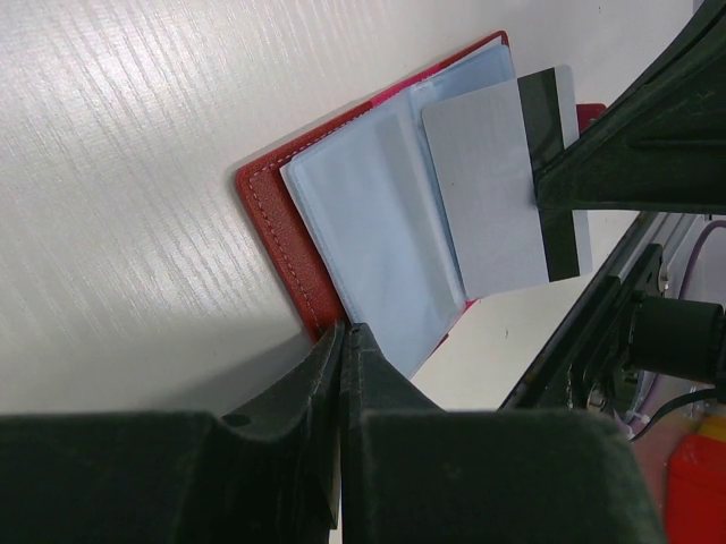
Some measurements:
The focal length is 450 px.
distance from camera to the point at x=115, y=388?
4.2 in.
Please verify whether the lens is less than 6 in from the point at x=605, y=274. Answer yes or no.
No.
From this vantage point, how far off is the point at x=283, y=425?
2.7 in.
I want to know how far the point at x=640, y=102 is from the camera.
5.8 in.
